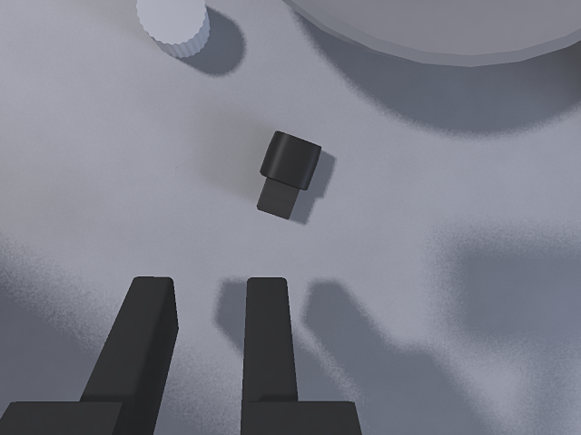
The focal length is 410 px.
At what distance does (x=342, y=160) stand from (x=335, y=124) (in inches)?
0.60

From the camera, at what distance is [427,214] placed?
183 millimetres

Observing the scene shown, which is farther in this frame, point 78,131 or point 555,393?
point 555,393

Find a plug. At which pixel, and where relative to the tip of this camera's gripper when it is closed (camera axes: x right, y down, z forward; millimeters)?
(286, 172), offset (24, -46, 19)

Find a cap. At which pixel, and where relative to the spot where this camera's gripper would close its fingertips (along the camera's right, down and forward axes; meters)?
(175,24), offset (-0.012, -0.093, 0.000)

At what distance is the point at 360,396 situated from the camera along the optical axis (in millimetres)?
196

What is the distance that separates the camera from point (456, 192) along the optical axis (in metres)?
0.18

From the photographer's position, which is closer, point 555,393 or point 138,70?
point 138,70

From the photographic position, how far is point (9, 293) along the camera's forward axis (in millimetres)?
165

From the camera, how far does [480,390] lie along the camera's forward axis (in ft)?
0.67

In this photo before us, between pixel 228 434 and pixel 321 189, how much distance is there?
122 mm

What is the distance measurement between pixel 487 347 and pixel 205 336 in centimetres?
13.2

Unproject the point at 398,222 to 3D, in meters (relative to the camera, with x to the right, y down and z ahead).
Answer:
(0.047, 0.002, 0.182)

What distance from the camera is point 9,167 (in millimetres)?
156

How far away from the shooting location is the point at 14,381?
17.3 centimetres

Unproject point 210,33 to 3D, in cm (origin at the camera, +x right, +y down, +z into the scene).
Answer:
(-3.1, -7.1, 15.7)

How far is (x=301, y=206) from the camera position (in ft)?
0.57

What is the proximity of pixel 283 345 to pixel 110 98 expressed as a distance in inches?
4.60
